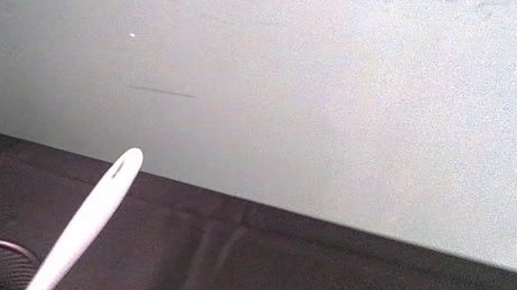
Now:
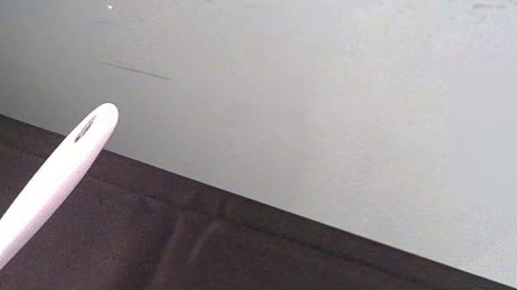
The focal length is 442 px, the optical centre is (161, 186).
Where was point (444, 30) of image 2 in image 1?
[453, 30]
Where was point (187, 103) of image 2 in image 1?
[211, 118]
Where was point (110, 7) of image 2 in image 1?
[132, 35]
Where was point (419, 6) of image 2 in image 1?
[425, 9]
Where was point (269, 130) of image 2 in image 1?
[291, 137]
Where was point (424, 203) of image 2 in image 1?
[451, 197]
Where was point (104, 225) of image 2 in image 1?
[140, 238]
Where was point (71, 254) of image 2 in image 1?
[112, 266]
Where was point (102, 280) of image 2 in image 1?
[141, 287]
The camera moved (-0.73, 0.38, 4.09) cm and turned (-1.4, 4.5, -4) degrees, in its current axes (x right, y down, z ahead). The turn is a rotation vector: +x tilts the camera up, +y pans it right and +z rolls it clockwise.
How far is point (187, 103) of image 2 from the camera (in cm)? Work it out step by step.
In image 1: (211, 118)
Lens distortion: small
With the camera's turn undone = (211, 118) rotated by (1.4, -4.5, 4) degrees = (181, 110)
Parallax in y = 110 - 103 = 7 px, too small to triangulate
Depth by eye ~ 70.6 cm
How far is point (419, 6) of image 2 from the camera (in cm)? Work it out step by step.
In image 1: (425, 9)
Lens distortion: small
With the camera's turn undone = (425, 9) rotated by (1.4, -4.5, 4) degrees = (394, 21)
Parallax in x = 394 - 419 = -25 px
Pixels from centre = 394 - 161 = 233 px
Depth = (focal length * move right - pixels from centre * move ahead) / parallax = (442 * (-0.73) - 233 * 4.09) / (-25) = (-322.66 - 952.97) / (-25) = -1275.63 / (-25) = 51.0 cm
